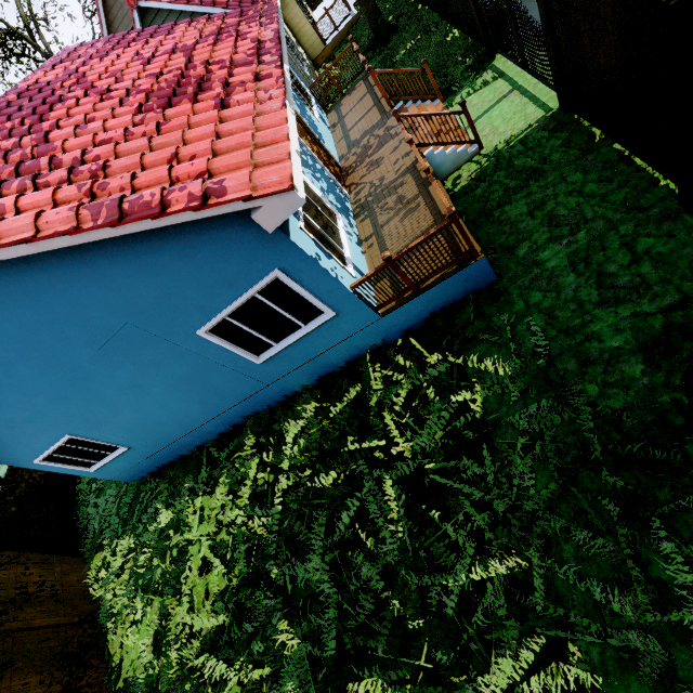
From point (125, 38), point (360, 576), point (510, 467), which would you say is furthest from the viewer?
point (125, 38)

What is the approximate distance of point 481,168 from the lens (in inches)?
295

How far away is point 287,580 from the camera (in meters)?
6.02

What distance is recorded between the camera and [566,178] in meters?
6.14

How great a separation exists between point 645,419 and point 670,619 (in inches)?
77.1

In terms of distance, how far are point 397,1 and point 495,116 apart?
11528 millimetres

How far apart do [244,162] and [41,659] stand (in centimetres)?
1124

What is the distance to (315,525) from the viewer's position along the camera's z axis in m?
6.07

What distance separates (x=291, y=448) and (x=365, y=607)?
132 inches

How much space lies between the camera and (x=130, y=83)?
6.86 m

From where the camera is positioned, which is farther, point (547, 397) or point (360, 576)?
point (360, 576)

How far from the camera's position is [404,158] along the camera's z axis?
8055 mm

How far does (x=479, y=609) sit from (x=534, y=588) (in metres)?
0.74

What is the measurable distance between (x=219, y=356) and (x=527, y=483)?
5.45 m

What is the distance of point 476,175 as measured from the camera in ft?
24.5

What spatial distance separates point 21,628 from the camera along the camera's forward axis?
799 centimetres

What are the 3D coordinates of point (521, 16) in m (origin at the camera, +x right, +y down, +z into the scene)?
(3.35, -6.32, 6.64)

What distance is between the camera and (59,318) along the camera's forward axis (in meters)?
5.34

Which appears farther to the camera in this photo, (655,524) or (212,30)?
(212,30)

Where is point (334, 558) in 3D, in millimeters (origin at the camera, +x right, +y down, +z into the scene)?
(-208, 3539, 5793)

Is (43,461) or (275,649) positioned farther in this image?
(43,461)

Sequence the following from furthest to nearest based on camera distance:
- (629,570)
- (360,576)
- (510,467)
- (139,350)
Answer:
(139,350)
(360,576)
(510,467)
(629,570)

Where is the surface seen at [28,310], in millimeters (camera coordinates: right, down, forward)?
(-4704, -537, 5129)
